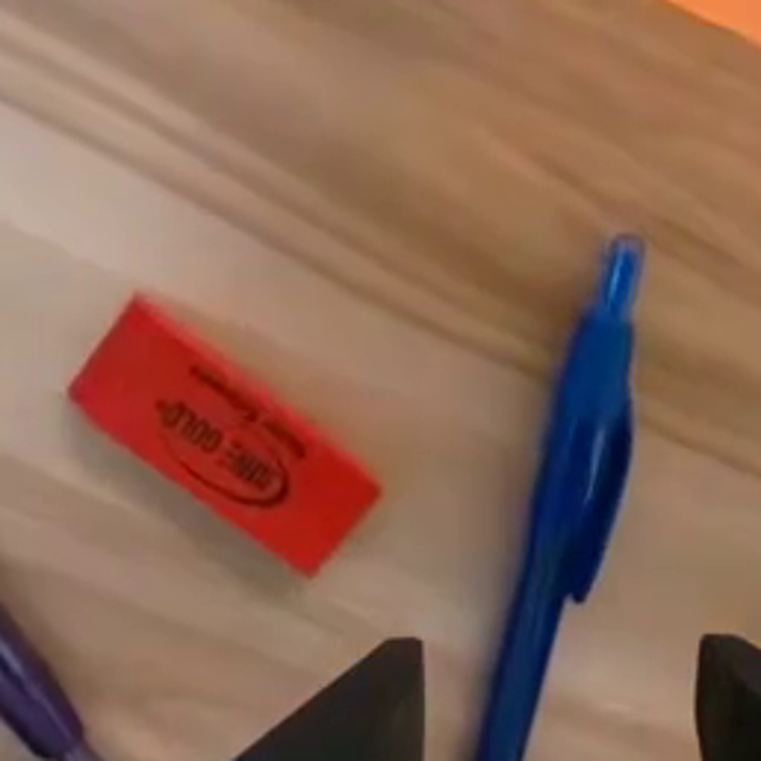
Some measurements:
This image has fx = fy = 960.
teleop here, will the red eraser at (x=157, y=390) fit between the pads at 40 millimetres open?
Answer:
yes
